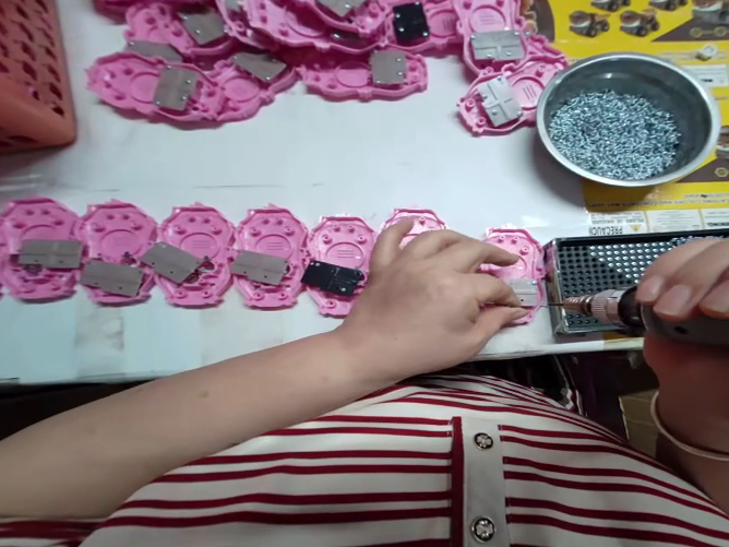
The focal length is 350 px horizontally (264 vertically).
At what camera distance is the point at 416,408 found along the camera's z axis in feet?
0.575

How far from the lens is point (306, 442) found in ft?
0.531

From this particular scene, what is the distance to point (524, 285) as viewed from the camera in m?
0.236

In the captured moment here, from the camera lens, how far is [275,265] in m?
0.278

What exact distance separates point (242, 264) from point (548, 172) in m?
0.248

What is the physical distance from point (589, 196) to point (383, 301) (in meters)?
0.203

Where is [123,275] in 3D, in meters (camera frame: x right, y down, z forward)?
(-0.161, 0.006, 0.302)

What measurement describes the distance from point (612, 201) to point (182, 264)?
0.326m

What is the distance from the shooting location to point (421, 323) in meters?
0.175

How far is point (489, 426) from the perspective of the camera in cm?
16.5

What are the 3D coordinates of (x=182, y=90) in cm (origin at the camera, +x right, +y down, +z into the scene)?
(-11.9, -16.6, 31.9)

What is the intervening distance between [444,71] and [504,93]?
61mm

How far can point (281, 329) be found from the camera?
0.282 metres

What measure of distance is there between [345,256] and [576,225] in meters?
0.180

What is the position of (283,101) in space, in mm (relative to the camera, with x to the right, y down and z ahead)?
(-55, -172, 326)

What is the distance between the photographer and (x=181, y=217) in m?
0.314

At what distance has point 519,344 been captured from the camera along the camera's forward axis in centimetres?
23.7
